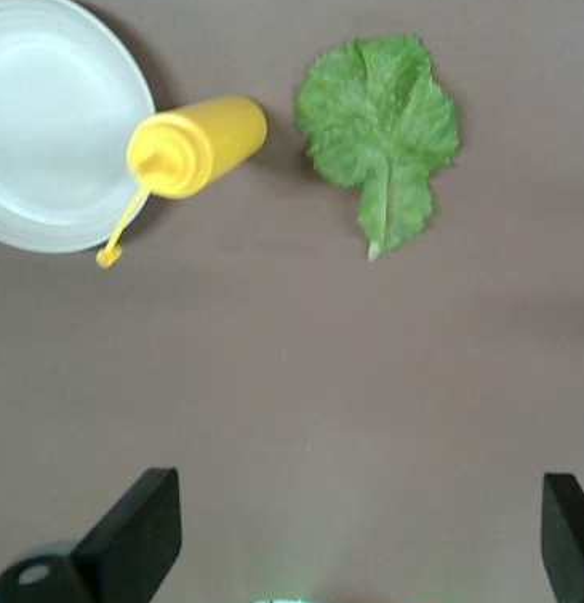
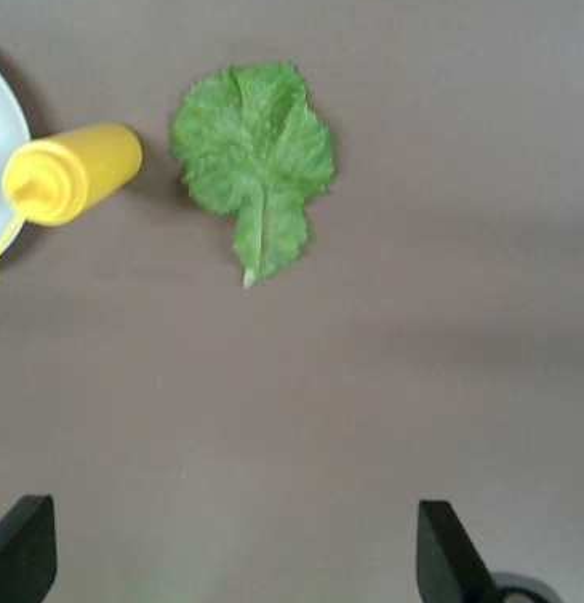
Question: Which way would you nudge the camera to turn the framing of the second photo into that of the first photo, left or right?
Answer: left

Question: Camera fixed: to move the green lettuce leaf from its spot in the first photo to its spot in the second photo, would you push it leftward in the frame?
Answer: yes

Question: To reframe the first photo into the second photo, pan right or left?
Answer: right

